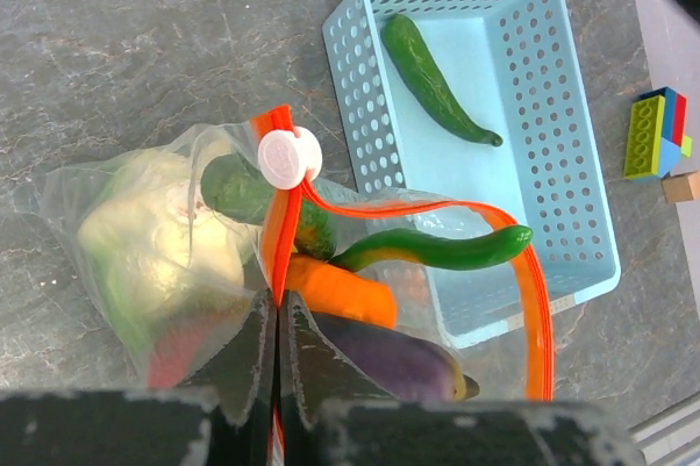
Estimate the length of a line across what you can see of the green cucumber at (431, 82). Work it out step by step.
Real size: about 14.0 cm
Edges: (386, 23), (476, 142)
Size in the image = sqrt((476 - 386)^2 + (142 - 23)^2) = 149 px
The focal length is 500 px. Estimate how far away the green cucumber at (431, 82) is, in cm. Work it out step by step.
Depth = focal length * real size / size in the image = 500 * 14.0 / 149 = 47.0 cm
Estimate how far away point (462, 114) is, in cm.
46.1
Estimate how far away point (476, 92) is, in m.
0.498
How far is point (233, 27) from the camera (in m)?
0.407
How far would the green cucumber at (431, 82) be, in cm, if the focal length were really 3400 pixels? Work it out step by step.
Depth = focal length * real size / size in the image = 3400 * 14.0 / 149 = 319.5 cm
